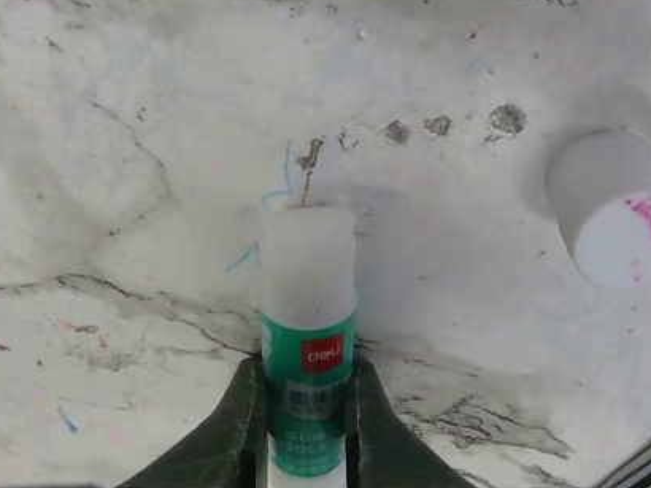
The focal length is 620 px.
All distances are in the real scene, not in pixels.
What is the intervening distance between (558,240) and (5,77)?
107 mm

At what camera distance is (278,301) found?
0.111 metres

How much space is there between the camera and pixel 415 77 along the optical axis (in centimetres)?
10.8

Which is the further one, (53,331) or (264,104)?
(53,331)

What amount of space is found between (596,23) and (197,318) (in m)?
0.098

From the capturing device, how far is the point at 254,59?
10.7 cm

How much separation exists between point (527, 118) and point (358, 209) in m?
0.035

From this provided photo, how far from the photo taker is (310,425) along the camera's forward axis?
0.418ft

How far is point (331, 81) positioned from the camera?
0.109 m

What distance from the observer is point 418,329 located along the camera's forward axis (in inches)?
5.52

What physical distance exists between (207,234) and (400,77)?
5.0 centimetres

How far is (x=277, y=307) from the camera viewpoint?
0.367 ft

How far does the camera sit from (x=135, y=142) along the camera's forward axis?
11.7 cm

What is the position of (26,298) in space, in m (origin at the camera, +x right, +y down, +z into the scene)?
(-0.067, 0.012, 0.140)

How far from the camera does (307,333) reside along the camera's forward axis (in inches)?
4.42

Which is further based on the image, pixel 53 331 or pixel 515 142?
pixel 53 331

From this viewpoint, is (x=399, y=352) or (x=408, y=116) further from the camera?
(x=399, y=352)

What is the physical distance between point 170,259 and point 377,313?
46 mm

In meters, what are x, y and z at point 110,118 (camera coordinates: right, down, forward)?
(-0.039, -0.022, 0.115)

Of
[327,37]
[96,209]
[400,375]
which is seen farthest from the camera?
[400,375]

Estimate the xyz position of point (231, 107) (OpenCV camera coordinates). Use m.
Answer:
(-0.017, -0.024, 0.112)

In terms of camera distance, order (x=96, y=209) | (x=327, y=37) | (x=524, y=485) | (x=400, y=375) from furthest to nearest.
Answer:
(x=524, y=485)
(x=400, y=375)
(x=96, y=209)
(x=327, y=37)

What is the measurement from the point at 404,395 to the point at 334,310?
0.052 metres
